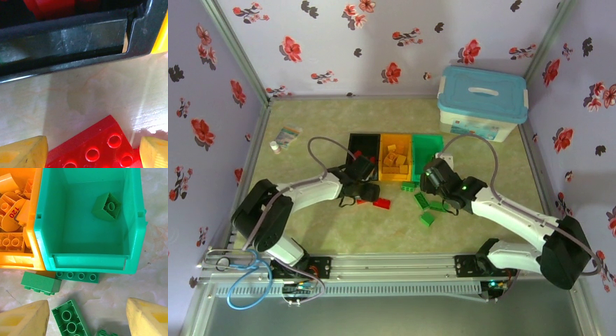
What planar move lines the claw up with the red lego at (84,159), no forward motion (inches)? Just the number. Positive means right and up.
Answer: [-0.2, -0.5]
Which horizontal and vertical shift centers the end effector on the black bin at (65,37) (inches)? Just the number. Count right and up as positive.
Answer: [-0.5, +2.4]
